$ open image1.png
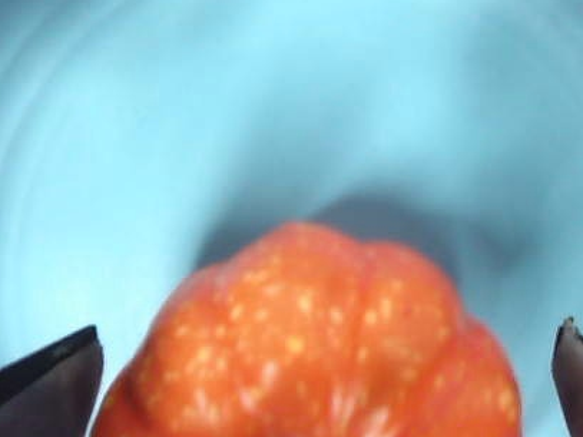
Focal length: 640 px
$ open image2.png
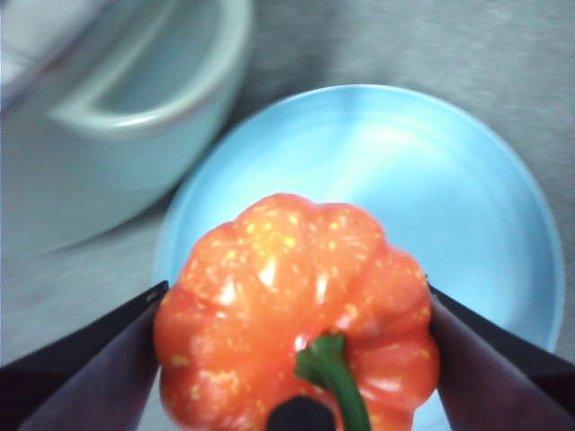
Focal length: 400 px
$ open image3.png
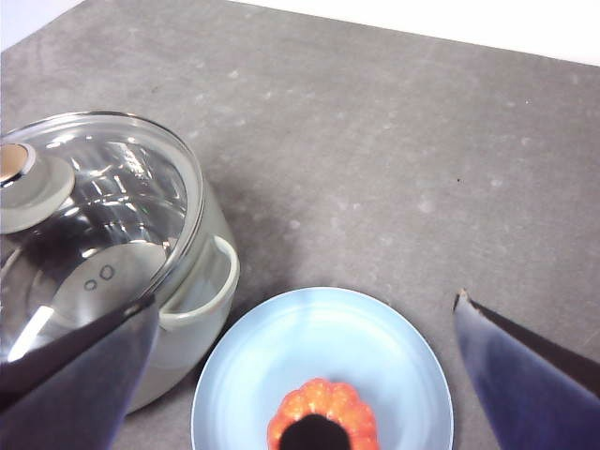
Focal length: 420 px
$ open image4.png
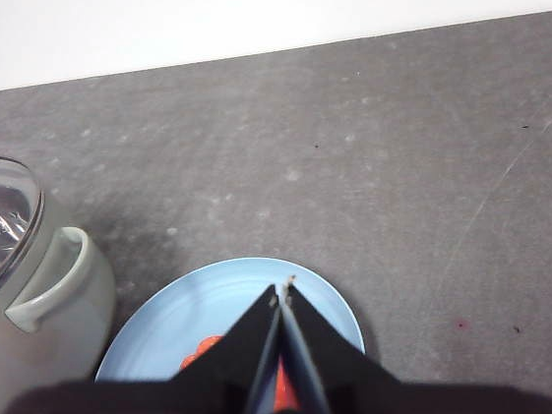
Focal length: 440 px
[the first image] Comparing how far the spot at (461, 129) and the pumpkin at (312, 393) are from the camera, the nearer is the pumpkin at (312, 393).
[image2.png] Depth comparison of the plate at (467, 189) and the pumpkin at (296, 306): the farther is the plate.
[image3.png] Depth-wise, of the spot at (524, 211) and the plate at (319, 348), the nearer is the plate at (319, 348).
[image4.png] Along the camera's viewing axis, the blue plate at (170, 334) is 37.0cm out.
